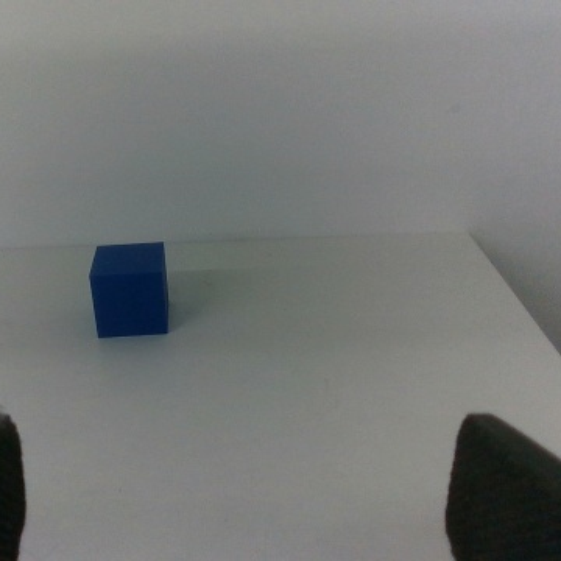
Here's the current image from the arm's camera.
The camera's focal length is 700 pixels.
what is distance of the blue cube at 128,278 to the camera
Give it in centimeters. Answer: That's 48.3 cm.
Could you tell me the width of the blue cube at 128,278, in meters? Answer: 0.051 m
